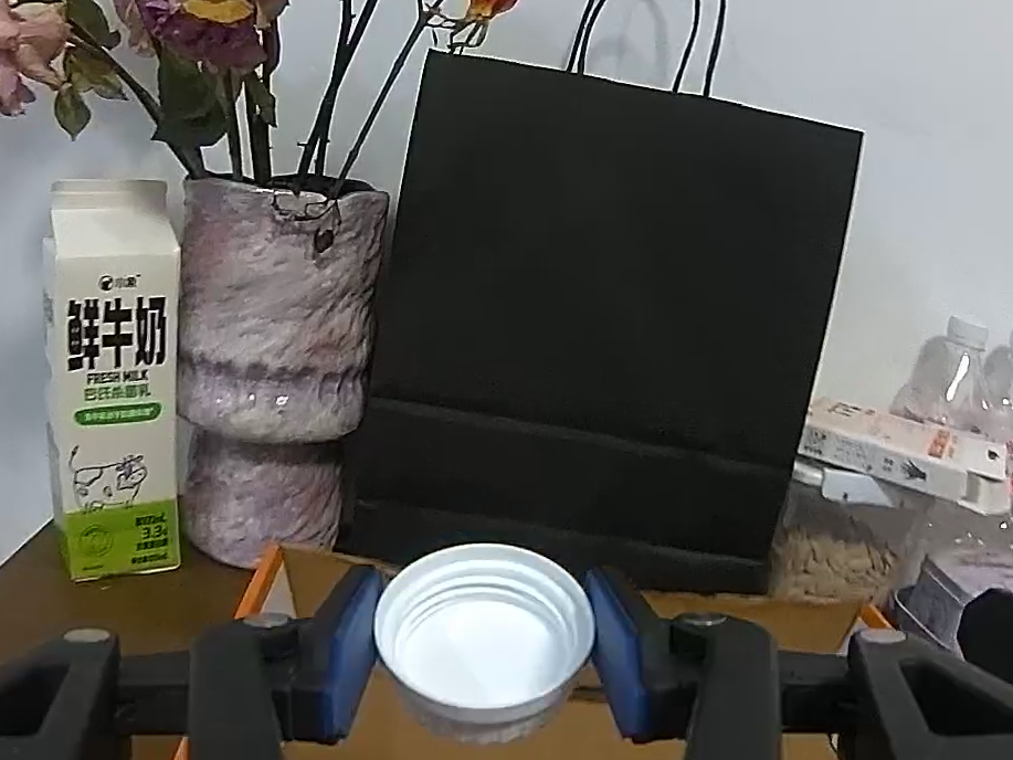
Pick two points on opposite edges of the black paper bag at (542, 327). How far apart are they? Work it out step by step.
Real size ≈ 25.3 cm
Opposite edges: (378, 295), (814, 381)
Apparent size = √((814 − 378)² + (381 − 295)²) = 444 px
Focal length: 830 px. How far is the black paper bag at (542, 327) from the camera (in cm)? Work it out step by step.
Depth = focal length × real size / apparent size = 830 × 25.3 / 444 = 47.3 cm
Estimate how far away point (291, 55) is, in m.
0.53
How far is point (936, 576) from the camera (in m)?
0.50
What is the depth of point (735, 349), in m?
0.45
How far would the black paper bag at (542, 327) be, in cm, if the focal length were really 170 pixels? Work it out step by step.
Depth = focal length × real size / apparent size = 170 × 25.3 / 444 = 9.7 cm
